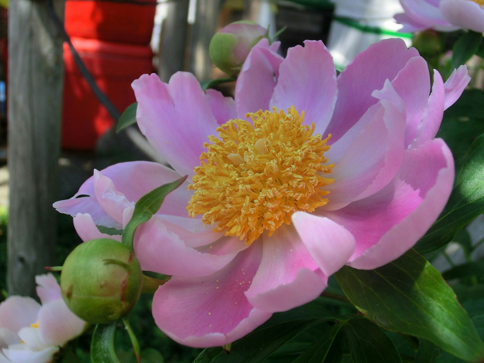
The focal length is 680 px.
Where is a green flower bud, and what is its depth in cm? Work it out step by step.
Location: (101, 281)
Opposite edges: (89, 322), (111, 240)
Size in pixels = √((111 - 89)² + (322 - 240)²) = 85 px
True size ≈ 2.4 cm
Depth = focal length × true size / size in pixels = 680 × 2.4 / 85 = 19.2 cm
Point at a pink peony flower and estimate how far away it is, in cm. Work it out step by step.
Location: (278, 181)
Opposite edges: (83, 239), (466, 82)
Size in pixels = √((466 - 83)² + (239 - 82)²) = 414 px
True size ≈ 14.3 cm
Depth = focal length × true size / size in pixels = 680 × 14.3 / 414 = 23.5 cm
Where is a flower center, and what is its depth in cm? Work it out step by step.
Location: (259, 174)
Opposite edges: (191, 216), (330, 136)
Size in pixels = √((330 - 191)² + (216 - 136)²) = 160 px
True size ≈ 5.7 cm
Depth = focal length × true size / size in pixels = 680 × 5.7 / 160 = 24.2 cm
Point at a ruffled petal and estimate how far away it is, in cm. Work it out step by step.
Location: (400, 206)
Opposite edges: (350, 263), (450, 152)
Size in pixels = √((450 - 350)² + (263 - 152)²) = 149 px
True size ≈ 4.5 cm
Depth = focal length × true size / size in pixels = 680 × 4.5 / 149 = 20.5 cm
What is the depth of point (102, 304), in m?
0.19
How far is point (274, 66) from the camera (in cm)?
26.7
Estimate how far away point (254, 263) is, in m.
0.24
